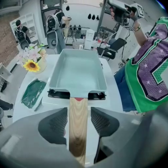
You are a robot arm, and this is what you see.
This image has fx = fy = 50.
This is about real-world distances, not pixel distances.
The distance separating the point at [50, 52] and the point at [45, 46] is roughly 1.0 metres.
Out of the point at [50, 52] and the point at [47, 77], closest to the camera is the point at [47, 77].
Out of the point at [110, 78] and the point at [70, 44], closest to the camera is the point at [110, 78].
The point at [45, 46] sits 1.9 metres from the camera.
In this image, the depth of the point at [112, 78] is roughly 0.3 metres.
The camera depth at the point at [87, 44] is 1.8 metres.
Measured point to point, the point at [87, 44] and the point at [112, 78] are 2.2 metres apart.
